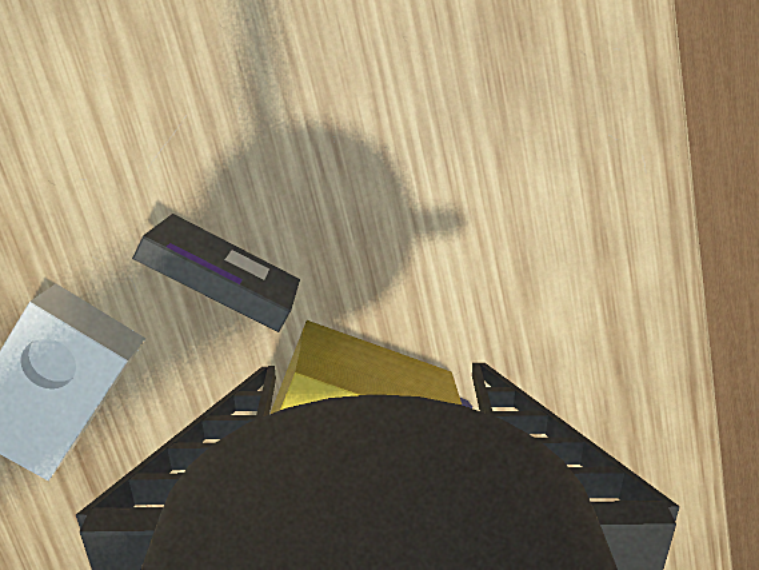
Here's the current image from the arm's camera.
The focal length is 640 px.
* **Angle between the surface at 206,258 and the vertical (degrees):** 0
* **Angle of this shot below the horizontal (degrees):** 71
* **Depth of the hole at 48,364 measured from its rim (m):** 0.007
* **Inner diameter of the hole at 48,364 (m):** 0.023
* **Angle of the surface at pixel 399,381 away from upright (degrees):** 0
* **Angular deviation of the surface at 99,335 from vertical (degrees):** 1
